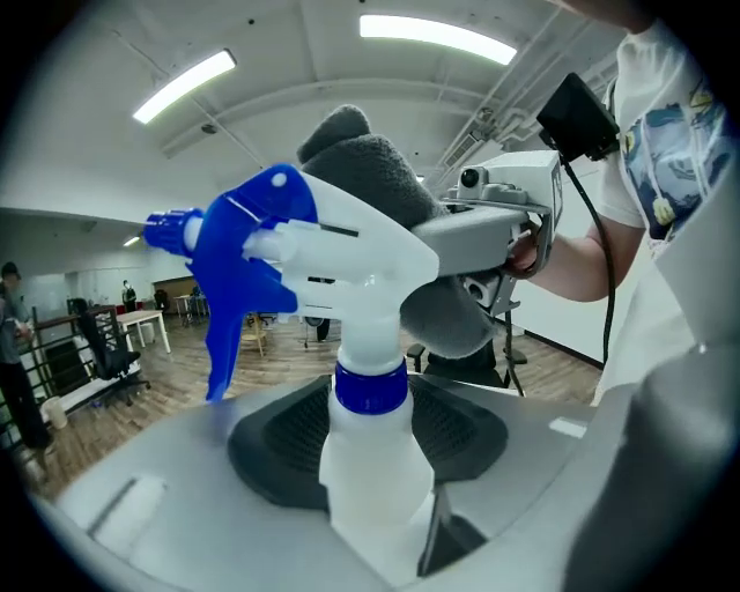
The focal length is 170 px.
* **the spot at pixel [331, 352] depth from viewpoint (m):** 2.30
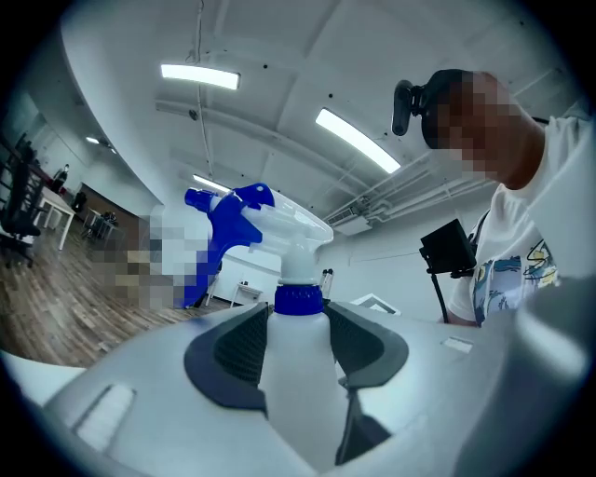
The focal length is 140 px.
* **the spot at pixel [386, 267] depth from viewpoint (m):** 2.45
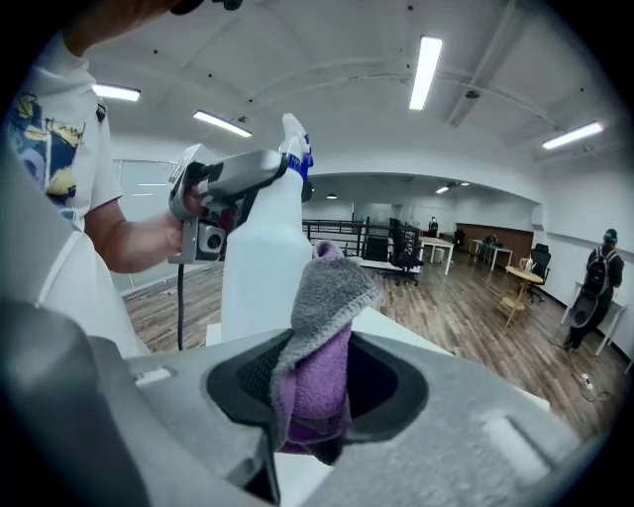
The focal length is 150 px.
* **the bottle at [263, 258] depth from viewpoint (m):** 0.10
